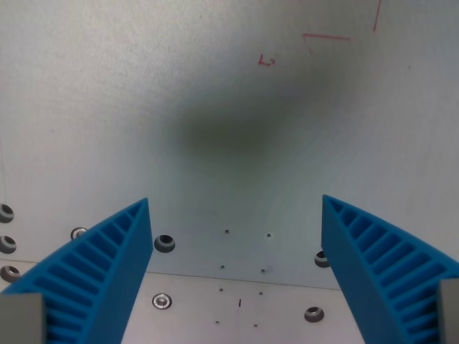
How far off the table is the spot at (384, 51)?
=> Its height is 0 millimetres.
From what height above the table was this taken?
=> It's 321 millimetres up.
